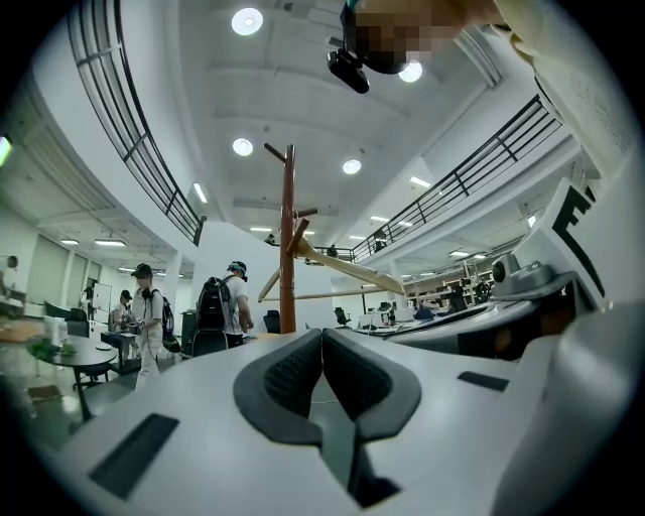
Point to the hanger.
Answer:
[347, 269]

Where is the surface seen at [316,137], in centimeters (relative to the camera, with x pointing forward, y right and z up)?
(317.9, -15.4, 299.0)

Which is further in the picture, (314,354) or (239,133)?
(239,133)

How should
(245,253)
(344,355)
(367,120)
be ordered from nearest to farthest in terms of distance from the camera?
1. (344,355)
2. (367,120)
3. (245,253)

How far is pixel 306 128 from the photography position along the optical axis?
296.3 centimetres

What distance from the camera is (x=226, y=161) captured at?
3.511m

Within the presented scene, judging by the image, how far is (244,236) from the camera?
4.542m

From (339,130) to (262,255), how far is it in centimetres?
408.9

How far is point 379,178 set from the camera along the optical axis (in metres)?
4.203

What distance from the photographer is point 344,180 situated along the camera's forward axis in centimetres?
434.0

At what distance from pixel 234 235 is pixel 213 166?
7.276 ft

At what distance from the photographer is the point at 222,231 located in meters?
4.261

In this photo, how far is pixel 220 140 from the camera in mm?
2928

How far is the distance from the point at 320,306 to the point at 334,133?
492.7cm

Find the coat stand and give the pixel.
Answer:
(289, 243)

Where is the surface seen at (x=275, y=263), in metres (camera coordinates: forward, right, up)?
(4.716, -1.513, -0.164)

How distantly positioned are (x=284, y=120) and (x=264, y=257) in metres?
3.798

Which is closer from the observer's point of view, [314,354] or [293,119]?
[314,354]

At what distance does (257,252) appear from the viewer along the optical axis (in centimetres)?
456.1
